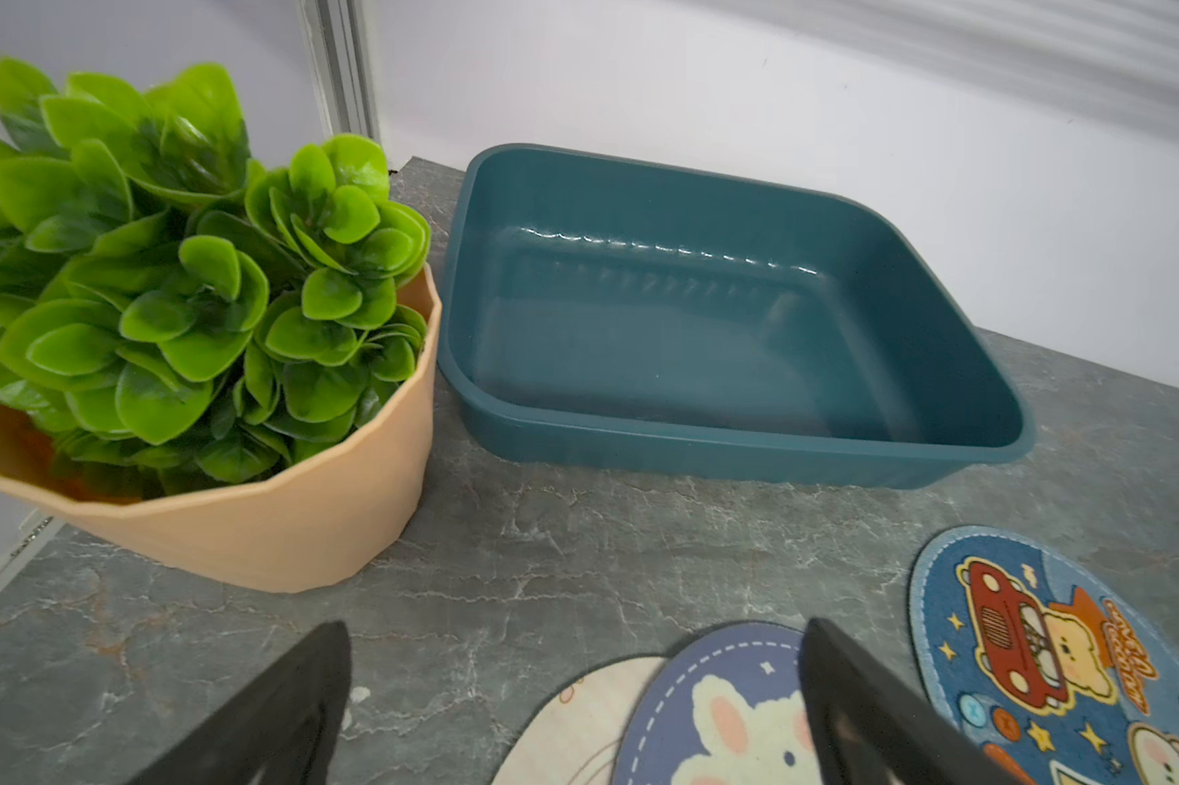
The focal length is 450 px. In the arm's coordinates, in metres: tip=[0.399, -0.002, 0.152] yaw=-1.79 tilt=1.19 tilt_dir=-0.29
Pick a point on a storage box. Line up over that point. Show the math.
Storage box: pixel (646, 238)
Where the gripper would land: (505, 732)
Offset right in the picture ≈ 0.094 m
Offset up in the picture ≈ 0.328 m
Picture right, in the arm's axes = (cos(yaw), sin(yaw)) = (cos(-1.79), sin(-1.79)) = (-0.217, -0.976)
Picture up, in the arm's axes = (-sin(yaw), cos(yaw)) = (0.976, -0.217)
Move = offset right × picture right + offset up × picture up = 0.094 × (-0.217, -0.976) + 0.328 × (0.976, -0.217) = (0.300, -0.163) m
Goal = tip + move = (0.399, -0.002) + (0.300, -0.163) = (0.699, -0.165) m
Length of the move = √(0.300² + (-0.163)²) = 0.341 m
Lined up before the move (within 0.02 m)? 0.341 ≥ 0.02, so no
